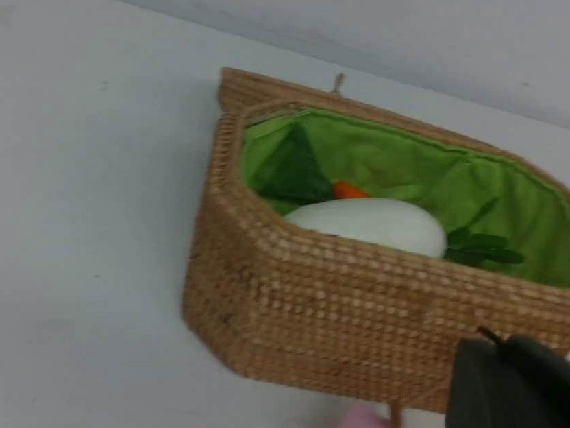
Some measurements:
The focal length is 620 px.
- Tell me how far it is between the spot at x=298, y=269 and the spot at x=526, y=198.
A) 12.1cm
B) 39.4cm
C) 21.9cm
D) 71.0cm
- C
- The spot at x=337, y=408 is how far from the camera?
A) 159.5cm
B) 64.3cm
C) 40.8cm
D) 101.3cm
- C
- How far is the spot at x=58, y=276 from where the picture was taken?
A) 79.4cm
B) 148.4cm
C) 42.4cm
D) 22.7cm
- C
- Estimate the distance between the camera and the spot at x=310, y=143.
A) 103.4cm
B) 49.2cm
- B
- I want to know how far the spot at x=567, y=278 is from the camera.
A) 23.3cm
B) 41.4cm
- B
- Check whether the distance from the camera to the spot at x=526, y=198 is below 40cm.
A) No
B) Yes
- A
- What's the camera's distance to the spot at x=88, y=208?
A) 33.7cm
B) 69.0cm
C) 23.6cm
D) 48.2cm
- D
